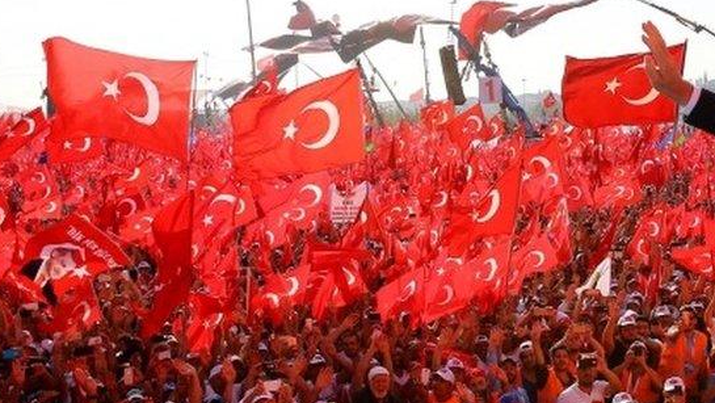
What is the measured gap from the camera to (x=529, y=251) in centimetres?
1192

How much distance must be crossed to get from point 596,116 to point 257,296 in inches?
160

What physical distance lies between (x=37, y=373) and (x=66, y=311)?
47.2 inches

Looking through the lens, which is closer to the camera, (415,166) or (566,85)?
(566,85)

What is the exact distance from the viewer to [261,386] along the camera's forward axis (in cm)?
806

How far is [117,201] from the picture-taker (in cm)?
1642

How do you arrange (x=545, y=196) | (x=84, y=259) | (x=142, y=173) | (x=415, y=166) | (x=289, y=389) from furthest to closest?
1. (x=415, y=166)
2. (x=142, y=173)
3. (x=545, y=196)
4. (x=84, y=259)
5. (x=289, y=389)

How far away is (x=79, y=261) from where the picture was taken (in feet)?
32.2

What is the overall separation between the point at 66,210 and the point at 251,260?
27.5ft

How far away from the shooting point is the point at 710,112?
290 cm

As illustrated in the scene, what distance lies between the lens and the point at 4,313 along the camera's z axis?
11.6m

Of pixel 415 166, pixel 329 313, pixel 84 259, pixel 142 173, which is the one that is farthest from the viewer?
pixel 415 166

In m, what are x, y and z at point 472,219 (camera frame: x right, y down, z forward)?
(1.21, 0.19, 11.41)

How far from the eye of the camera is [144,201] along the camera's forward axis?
1702cm

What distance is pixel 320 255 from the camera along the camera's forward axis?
1124cm

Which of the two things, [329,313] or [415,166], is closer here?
[329,313]

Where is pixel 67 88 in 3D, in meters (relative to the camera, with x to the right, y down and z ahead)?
(-2.49, -0.97, 9.67)

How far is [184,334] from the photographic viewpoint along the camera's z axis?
999 centimetres

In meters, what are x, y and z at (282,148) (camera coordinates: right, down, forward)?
(-0.73, -0.52, 10.92)

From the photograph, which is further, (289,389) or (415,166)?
(415,166)

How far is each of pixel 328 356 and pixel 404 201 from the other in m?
6.83

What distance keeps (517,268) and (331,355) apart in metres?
2.54

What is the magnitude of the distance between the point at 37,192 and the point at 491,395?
427 inches
